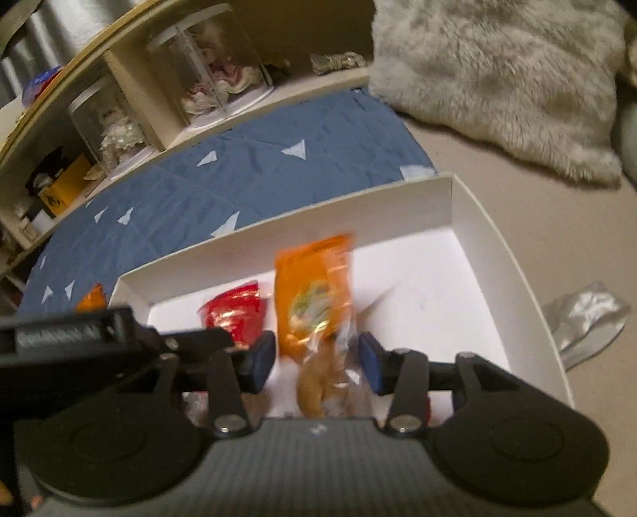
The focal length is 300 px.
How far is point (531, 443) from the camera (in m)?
0.041
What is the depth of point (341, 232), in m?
0.232
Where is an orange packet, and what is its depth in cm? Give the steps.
Position in the image: (313, 297)
Edges: (275, 298), (351, 298)
Apparent size = 351 − 275 = 76 px
True size ≈ 3.7 cm
Depth = focal length × true size ÷ apparent size = 300 × 3.7 ÷ 76 = 14.6 cm
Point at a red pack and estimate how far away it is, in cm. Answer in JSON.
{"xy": [237, 309], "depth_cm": 21.3}
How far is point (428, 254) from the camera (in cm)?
22.0
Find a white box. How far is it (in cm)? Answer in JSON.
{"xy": [438, 284], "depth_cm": 20.2}
